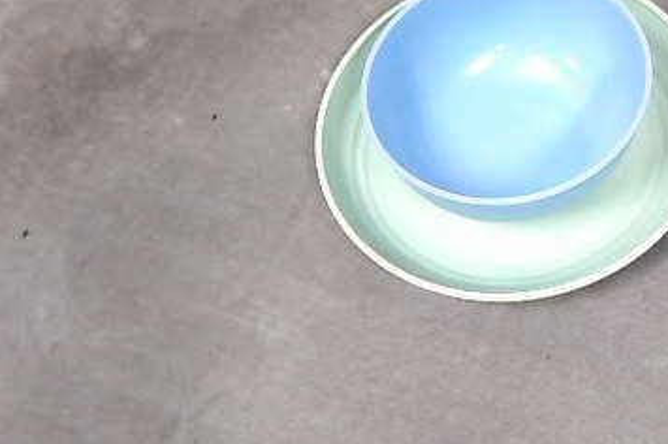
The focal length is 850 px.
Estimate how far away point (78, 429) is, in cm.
42.0
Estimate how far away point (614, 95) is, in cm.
42.9
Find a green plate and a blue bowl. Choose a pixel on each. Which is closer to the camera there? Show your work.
Green plate: pixel (561, 249), depth ≈ 42.2 cm
Blue bowl: pixel (507, 83), depth ≈ 46.8 cm
Compare the depths: 42.2 < 46.8
Closer to the camera: green plate
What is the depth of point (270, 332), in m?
0.428
